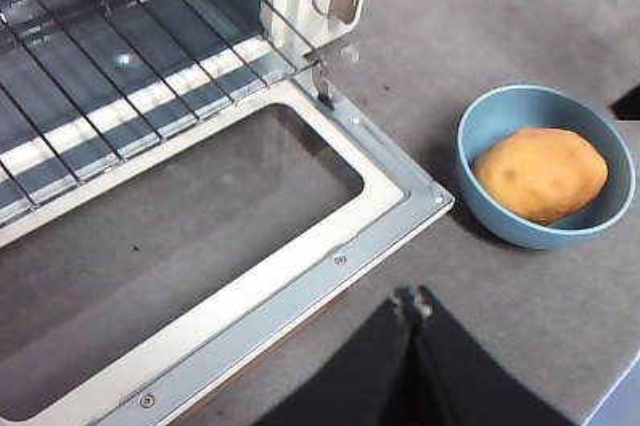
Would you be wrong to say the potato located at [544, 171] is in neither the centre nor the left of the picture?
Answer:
No.
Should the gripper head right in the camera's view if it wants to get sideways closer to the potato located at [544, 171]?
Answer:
Yes.
